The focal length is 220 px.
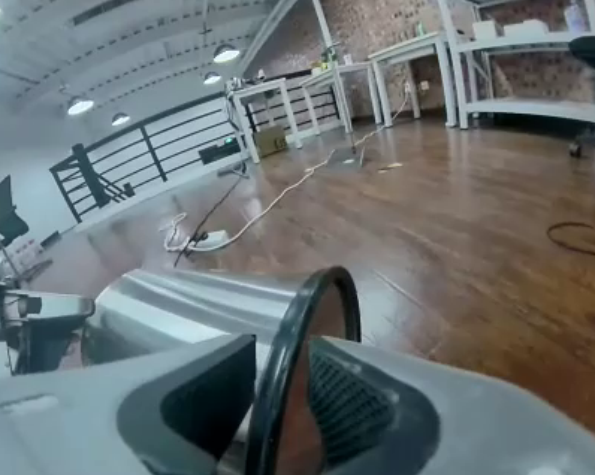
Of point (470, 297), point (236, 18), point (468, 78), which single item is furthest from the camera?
point (236, 18)

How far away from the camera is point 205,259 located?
753mm

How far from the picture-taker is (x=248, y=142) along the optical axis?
83.30 inches

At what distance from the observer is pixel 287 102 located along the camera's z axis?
6.817 ft

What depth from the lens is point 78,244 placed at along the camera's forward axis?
1.677 meters

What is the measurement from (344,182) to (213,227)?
648 mm

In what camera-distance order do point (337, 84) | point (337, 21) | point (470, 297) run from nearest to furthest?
point (470, 297), point (337, 84), point (337, 21)

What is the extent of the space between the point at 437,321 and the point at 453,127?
181.2 centimetres

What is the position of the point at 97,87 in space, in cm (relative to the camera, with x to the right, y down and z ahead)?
(-484.5, -363.0, 360.2)

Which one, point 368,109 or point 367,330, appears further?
point 368,109

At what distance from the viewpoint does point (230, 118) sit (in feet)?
6.885

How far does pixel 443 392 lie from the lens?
51mm

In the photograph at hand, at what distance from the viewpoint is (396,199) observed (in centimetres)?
75.6

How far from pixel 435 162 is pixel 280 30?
4.901 meters

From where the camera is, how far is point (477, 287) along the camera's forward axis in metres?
0.371

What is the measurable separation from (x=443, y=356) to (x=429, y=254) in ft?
0.829

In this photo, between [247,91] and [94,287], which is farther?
[247,91]

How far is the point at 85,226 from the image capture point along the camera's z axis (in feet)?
7.500

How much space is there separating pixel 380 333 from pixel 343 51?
3830 millimetres

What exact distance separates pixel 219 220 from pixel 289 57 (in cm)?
470.6

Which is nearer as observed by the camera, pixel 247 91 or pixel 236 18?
pixel 247 91

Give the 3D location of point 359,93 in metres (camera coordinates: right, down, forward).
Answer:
(0.967, -2.163, 2.973)

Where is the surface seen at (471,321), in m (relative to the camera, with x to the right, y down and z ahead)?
(0.296, 0.146, 0.323)
